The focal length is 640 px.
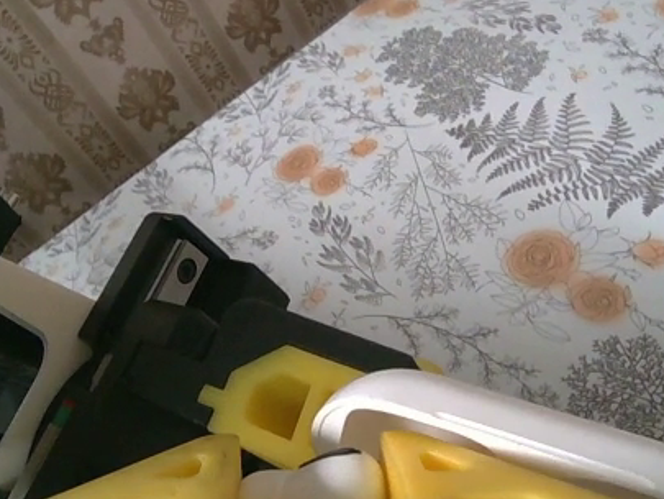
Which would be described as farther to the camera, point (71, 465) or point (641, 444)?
point (71, 465)

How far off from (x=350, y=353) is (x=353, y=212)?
342mm

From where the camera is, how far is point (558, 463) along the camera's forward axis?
83 millimetres

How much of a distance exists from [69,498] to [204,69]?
2.124ft

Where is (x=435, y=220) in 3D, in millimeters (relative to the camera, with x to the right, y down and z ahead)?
(67, -19, 421)

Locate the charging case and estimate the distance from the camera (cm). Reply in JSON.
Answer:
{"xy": [561, 458], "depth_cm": 8.2}

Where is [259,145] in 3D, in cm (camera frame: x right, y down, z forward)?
(-6.3, -9.0, 55.1)

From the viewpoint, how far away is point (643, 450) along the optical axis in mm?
82

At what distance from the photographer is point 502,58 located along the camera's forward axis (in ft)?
1.63

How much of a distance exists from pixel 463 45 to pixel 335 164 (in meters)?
0.15

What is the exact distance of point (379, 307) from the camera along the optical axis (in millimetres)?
395

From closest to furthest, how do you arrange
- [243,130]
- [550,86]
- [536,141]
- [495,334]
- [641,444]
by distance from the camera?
[641,444], [495,334], [536,141], [550,86], [243,130]

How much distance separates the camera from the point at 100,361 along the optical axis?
136mm

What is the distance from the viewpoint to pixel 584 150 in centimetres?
40.9

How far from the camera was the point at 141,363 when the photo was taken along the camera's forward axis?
12.2 centimetres

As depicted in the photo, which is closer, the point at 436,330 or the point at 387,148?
the point at 436,330

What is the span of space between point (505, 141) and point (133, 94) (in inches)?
15.40

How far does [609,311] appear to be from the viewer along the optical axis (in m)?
0.34
